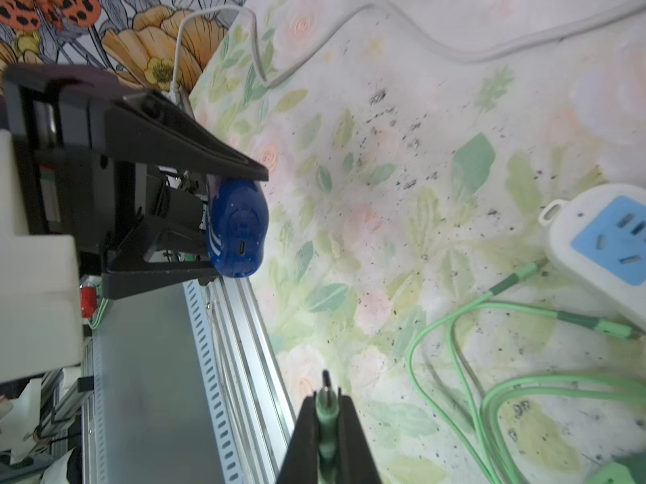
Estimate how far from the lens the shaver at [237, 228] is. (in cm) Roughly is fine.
16 centimeters.
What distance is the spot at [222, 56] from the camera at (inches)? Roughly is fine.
19 inches.
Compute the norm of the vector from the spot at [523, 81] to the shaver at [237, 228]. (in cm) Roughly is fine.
24 centimeters.
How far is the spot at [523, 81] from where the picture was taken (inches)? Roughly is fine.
8 inches.
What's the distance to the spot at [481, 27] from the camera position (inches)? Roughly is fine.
9 inches.
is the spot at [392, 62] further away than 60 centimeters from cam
Nope.
